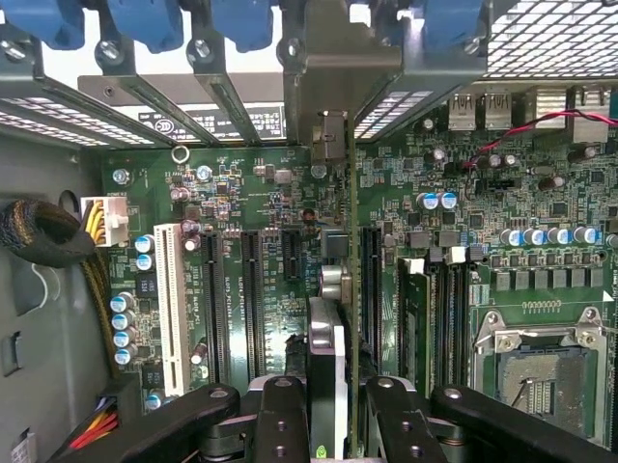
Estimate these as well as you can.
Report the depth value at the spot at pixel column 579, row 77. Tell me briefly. Somewhere near 0.16 meters.
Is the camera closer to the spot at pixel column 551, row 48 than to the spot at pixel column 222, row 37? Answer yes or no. No.
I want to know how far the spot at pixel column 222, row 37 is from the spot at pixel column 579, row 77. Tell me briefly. About 0.16 meters, straight-line.
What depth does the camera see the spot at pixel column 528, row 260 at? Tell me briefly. Somewhere near 0.20 meters.
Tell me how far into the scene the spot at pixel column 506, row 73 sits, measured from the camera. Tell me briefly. Approximately 0.15 meters.
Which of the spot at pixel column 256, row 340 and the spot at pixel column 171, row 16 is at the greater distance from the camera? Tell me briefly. Farther: the spot at pixel column 256, row 340
